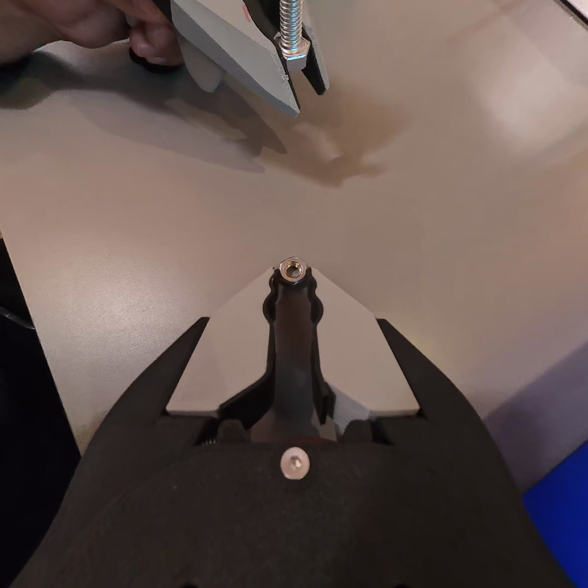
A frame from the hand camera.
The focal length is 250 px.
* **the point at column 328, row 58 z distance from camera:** 8 in
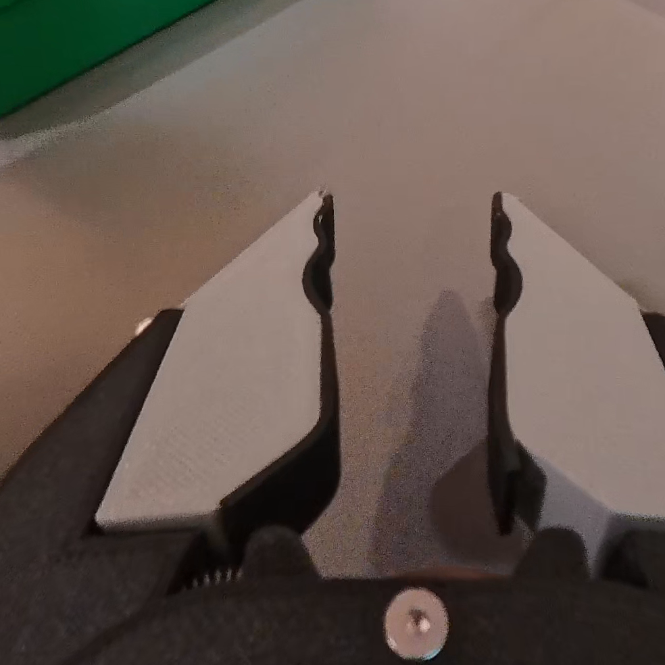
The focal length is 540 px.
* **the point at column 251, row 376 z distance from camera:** 3 in
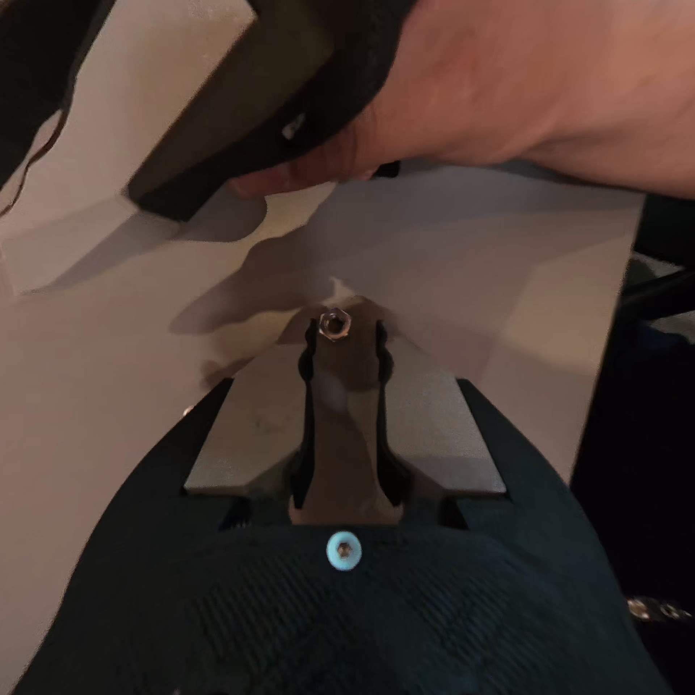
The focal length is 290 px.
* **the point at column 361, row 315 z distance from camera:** 6 in
